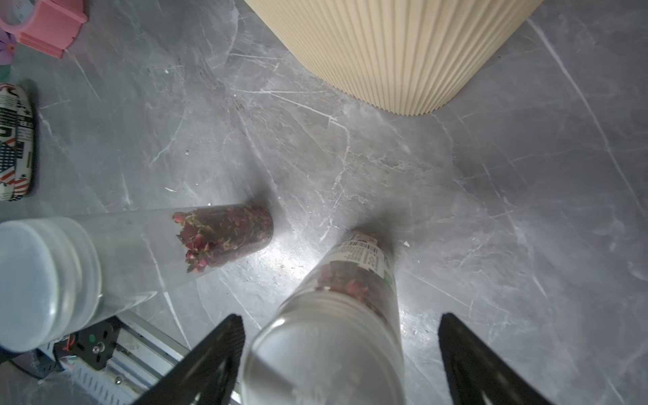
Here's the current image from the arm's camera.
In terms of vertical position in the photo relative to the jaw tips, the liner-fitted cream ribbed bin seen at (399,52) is further up.
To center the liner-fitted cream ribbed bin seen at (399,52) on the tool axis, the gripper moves 0.033m right and 0.098m up.
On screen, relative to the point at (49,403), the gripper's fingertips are higher.
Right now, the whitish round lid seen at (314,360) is 0.016m from the gripper tips.
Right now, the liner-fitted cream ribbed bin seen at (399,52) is 0.129m from the gripper tips.
